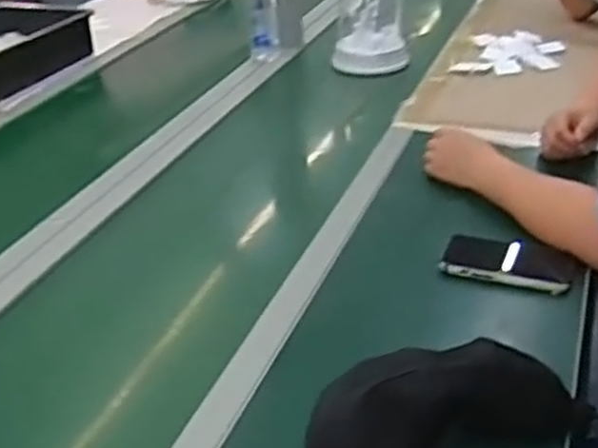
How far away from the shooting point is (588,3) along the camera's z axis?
1645mm

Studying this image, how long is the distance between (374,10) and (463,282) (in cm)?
84.0

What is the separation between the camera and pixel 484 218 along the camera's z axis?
1021 mm

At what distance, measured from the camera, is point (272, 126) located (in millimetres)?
1716

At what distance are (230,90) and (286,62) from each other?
149 millimetres

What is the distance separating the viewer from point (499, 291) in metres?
0.878

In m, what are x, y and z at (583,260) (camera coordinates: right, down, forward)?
(0.342, 0.045, 0.906)

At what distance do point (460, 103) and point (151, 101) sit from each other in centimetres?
111.7

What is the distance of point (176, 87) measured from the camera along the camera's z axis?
90.67 inches

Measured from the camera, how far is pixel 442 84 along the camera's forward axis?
1530 millimetres

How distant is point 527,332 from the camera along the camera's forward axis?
0.848 meters

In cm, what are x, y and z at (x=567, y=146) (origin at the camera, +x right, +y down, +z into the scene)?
(39.0, -11.1, 111.6)

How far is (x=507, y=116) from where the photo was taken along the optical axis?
1387mm

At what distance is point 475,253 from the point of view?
0.935 meters

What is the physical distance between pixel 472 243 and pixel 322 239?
0.190 m

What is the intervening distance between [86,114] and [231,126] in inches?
11.82

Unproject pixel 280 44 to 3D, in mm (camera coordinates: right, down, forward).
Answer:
(-39, -372, 1637)

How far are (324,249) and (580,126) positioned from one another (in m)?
0.441
